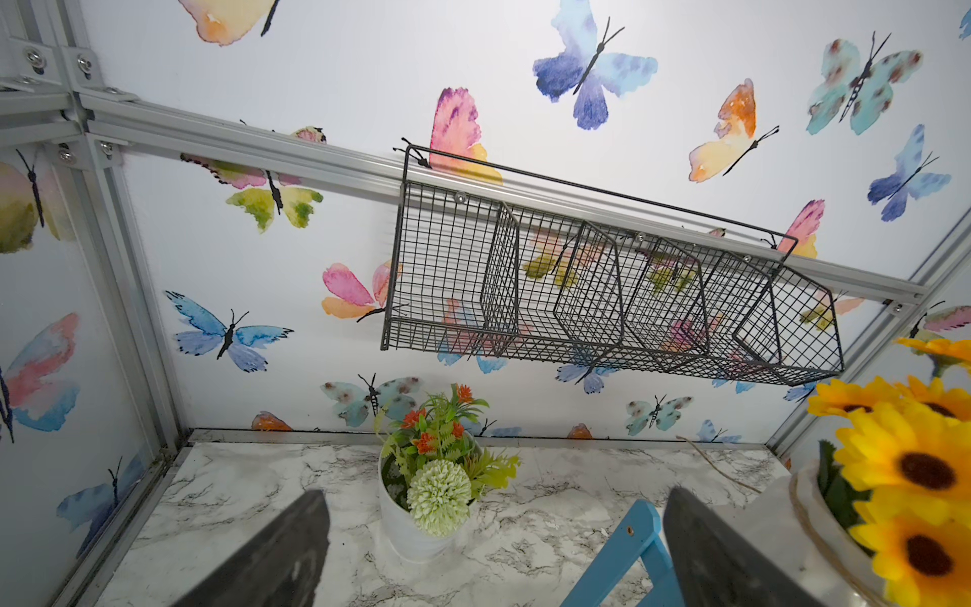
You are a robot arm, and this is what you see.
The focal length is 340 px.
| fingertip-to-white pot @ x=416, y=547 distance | 373 mm |
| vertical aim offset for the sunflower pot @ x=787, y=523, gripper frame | down by 91 mm |
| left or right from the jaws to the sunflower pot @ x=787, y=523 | right |
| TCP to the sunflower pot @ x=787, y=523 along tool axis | 52 mm |
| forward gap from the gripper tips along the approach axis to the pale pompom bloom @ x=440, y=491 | 160 mm |
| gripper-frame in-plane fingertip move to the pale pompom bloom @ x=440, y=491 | left by 49 mm, down by 212 mm |
